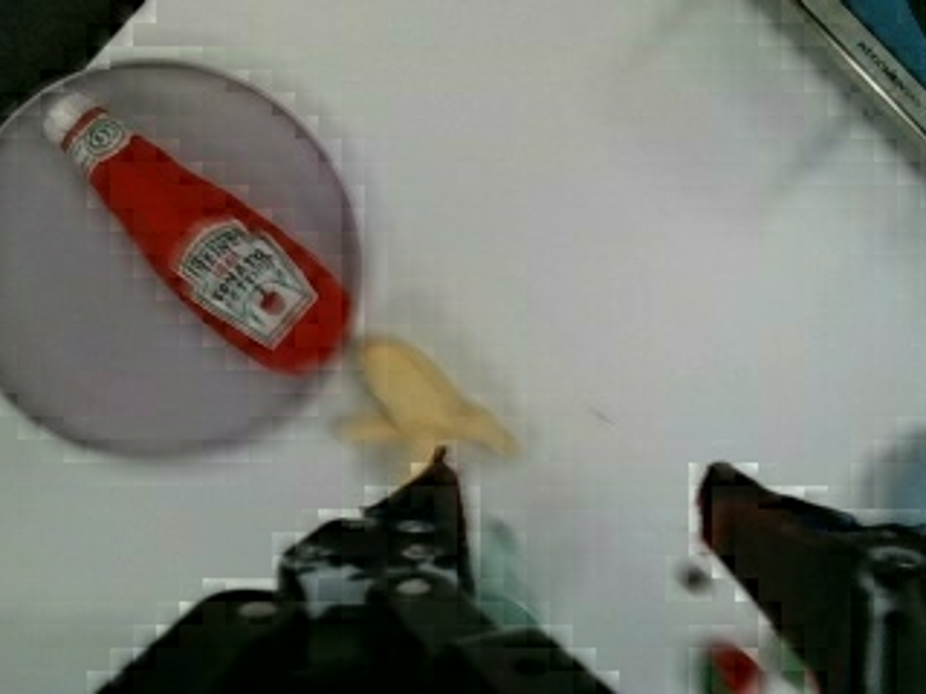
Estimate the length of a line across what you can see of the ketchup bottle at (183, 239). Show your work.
Physical span ≈ 5.9 cm
Opposite edges: (158, 269), (224, 192)
Span in the image = √((224 - 158)² + (269 - 192)²) = 101 px
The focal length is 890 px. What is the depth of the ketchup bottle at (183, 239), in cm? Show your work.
Depth = focal length · physical span / span in the image = 890 · 5.9 / 101 = 52.0 cm
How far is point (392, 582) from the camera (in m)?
0.11
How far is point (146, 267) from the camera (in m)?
0.54
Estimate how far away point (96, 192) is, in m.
0.54
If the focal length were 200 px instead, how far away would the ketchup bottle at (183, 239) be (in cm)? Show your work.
Depth = focal length · physical span / span in the image = 200 · 5.9 / 101 = 11.7 cm
